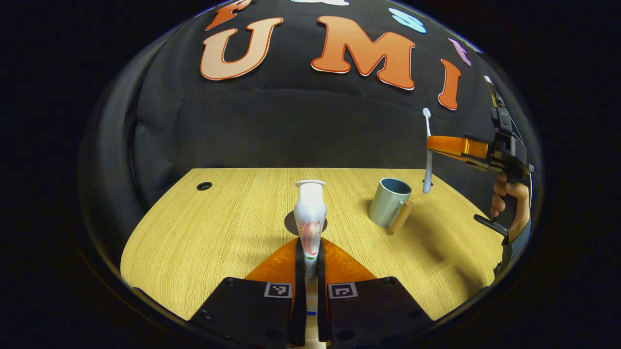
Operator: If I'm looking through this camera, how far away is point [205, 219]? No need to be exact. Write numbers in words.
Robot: thirty-one centimetres
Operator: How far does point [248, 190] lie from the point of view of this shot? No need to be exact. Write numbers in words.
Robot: forty-five centimetres
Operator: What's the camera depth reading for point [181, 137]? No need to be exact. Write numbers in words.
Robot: forty-four centimetres
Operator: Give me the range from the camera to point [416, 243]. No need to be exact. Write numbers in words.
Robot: twenty-seven centimetres
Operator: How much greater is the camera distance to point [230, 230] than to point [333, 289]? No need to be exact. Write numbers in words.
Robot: twenty-three centimetres
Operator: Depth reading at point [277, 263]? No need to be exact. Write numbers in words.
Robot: nine centimetres
